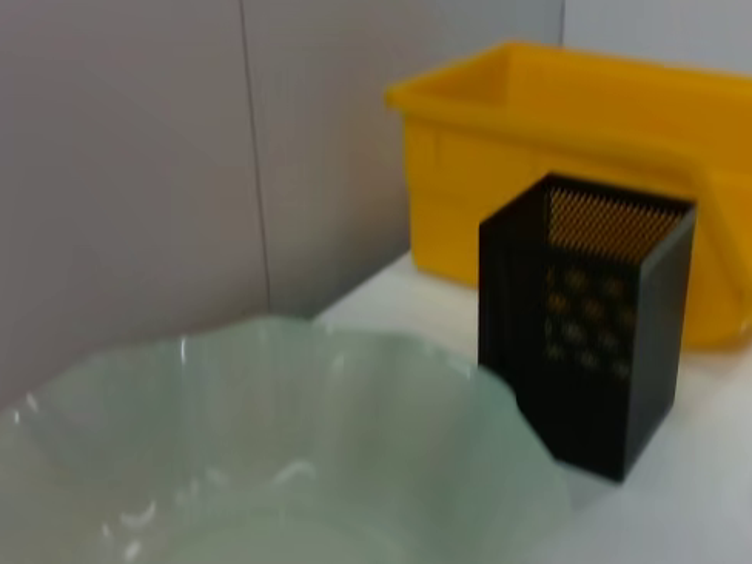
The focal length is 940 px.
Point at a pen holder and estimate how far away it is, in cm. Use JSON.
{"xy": [584, 262], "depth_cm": 36.2}
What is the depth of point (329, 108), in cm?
54.8
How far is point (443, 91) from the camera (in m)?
0.543
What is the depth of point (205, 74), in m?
0.455
